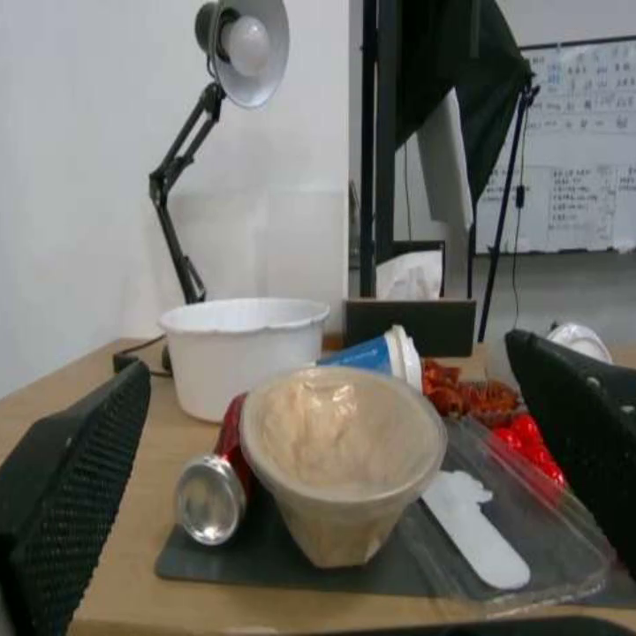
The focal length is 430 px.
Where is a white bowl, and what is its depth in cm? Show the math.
Position in the image: (228, 345)
Opposite edges: (173, 370), (322, 333)
Size in the image = √((322 - 173)² + (370 - 333)²) = 154 px
Actual size ≈ 18.0 cm
Distance = focal length × actual size / size in the image = 430 × 18.0 / 154 = 50.3 cm
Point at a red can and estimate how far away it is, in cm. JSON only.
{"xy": [214, 487], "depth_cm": 29.0}
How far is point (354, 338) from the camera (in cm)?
75.7
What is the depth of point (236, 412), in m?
0.381
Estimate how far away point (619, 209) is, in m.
2.456
